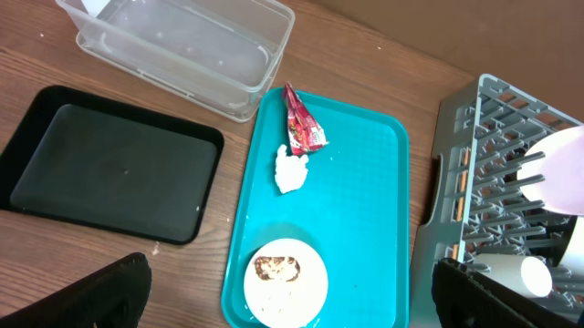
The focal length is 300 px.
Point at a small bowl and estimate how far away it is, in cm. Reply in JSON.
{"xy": [285, 302], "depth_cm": 43.3}
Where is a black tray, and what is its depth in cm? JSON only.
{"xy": [108, 163], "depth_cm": 44.6}
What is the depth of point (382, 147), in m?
0.586
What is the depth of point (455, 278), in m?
0.083
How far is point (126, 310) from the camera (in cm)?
8.3
